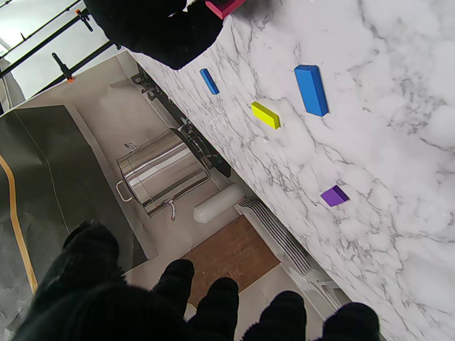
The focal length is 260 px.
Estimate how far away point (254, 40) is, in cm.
24.6
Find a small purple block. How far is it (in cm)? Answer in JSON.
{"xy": [334, 195], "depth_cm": 30.1}
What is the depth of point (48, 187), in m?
0.910
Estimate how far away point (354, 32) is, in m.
0.151
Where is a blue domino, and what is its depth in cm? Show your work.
Location: (306, 71)
Edges: (305, 65), (318, 115)
Size in the image = sqrt((318 - 305)^2 + (115 - 65)^2) = 52 px
True size ≈ 4.4 cm
Distance from the camera = focal length * true size / size in the image = 260 * 4.4 / 52 = 22.0 cm
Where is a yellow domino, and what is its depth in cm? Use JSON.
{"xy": [264, 114], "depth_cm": 31.7}
